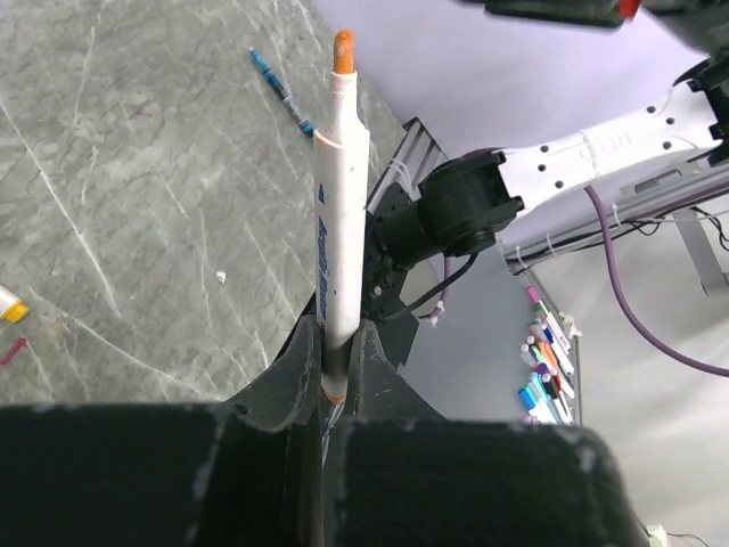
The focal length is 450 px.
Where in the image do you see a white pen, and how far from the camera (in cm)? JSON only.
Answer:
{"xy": [340, 194], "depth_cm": 10.2}

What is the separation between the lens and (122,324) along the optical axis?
27.2 cm

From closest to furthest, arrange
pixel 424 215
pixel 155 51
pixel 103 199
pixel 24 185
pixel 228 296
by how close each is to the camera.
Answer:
pixel 24 185
pixel 103 199
pixel 228 296
pixel 155 51
pixel 424 215

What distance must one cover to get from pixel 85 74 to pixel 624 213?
700 mm

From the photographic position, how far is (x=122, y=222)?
0.294 m

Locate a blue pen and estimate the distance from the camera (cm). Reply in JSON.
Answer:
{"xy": [279, 86], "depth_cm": 46.4}

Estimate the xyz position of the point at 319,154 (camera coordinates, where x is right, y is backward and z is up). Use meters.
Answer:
(-0.010, -0.098, 0.027)

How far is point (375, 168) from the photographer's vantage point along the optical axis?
0.564m

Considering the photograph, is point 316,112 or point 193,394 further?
point 316,112

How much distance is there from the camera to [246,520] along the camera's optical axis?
4.9 cm

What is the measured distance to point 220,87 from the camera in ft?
1.339

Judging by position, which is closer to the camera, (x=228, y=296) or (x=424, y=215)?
(x=228, y=296)

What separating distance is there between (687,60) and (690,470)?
1.114 metres

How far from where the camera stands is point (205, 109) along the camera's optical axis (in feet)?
1.262

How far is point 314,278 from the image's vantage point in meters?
0.412

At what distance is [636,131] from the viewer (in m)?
0.387

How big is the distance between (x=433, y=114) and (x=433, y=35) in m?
0.114

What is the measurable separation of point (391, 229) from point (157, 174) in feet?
0.771

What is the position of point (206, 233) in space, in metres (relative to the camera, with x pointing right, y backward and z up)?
(-0.120, -0.341, 0.033)
